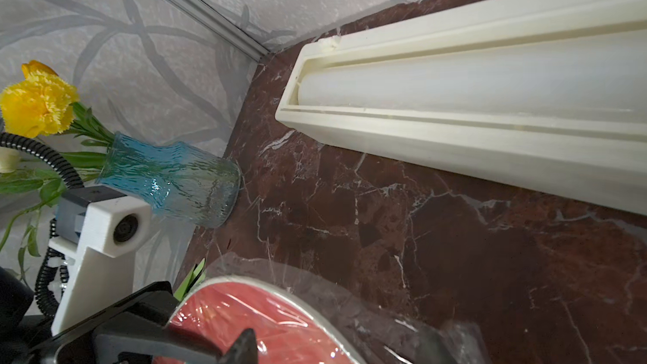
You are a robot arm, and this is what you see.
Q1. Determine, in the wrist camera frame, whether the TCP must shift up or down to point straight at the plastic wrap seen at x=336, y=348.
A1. down

